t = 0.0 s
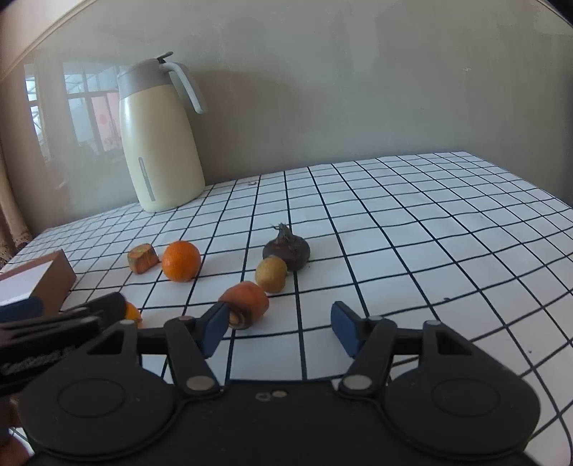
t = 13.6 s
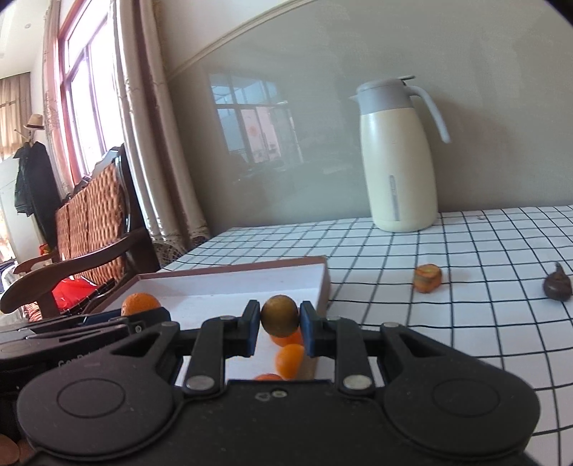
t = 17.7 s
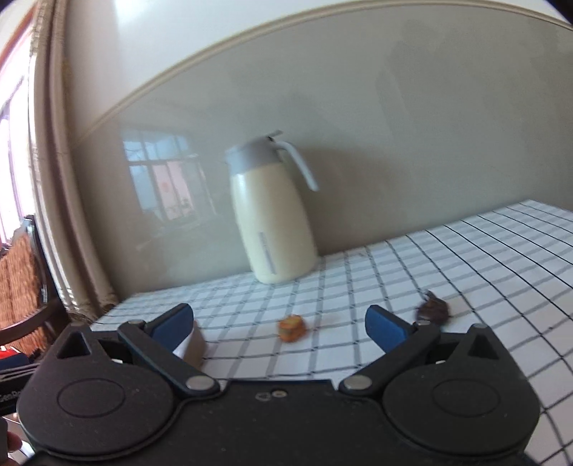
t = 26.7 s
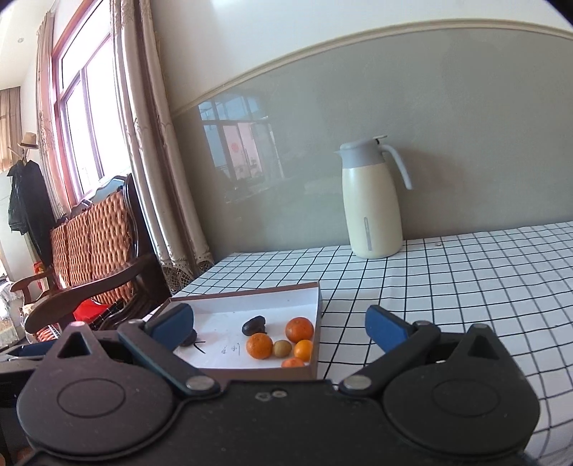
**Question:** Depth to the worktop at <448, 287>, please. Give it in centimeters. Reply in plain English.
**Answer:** The camera's distance to the worktop at <448, 287> comes out to 39.9 centimeters.

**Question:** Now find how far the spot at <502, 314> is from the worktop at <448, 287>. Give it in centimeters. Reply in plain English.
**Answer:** The spot at <502, 314> lies at a distance from the worktop at <448, 287> of about 12.6 centimeters.

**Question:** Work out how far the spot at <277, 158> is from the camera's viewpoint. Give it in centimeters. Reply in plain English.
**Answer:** The camera sees the spot at <277, 158> at a depth of 73.4 centimeters.

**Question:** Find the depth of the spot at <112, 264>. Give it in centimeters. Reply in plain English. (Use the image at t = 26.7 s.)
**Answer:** The spot at <112, 264> sits 98.3 centimeters from the camera.

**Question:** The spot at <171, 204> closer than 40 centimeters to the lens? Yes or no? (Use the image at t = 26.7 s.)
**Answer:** no

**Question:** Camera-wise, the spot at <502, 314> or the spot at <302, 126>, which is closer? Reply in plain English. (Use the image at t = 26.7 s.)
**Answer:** Of the two, the spot at <502, 314> and the spot at <302, 126>, the one nearest the camera is the spot at <502, 314>.

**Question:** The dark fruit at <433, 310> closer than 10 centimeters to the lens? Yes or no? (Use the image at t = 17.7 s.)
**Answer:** no

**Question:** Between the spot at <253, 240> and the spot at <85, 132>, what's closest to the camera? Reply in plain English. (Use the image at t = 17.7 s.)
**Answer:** Checking the spot at <253, 240> against the spot at <85, 132>, the one with less depth is the spot at <253, 240>.

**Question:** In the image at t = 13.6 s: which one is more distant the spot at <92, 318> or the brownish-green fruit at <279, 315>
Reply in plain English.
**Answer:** Comparing the spot at <92, 318> with the brownish-green fruit at <279, 315>, the object at greater depth is the spot at <92, 318>.

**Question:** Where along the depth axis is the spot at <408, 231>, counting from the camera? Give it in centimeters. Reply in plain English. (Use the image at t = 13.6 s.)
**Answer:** The camera depth at the spot at <408, 231> is 42.3 centimeters.

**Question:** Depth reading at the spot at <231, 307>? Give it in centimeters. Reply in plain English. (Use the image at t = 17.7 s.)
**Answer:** Along the camera's viewing axis, the spot at <231, 307> is 44.9 centimeters out.

